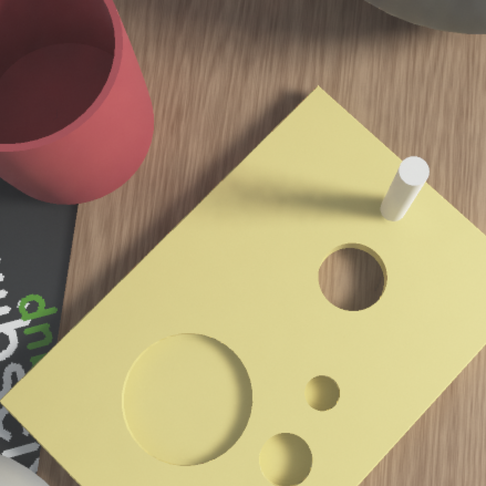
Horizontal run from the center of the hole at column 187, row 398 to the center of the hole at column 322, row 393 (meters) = 0.051
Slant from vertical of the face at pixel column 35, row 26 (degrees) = 2
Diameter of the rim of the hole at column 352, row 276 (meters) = 0.027
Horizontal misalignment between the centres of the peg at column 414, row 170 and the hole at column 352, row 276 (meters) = 0.032
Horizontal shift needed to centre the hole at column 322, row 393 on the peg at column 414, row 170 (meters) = 0.077
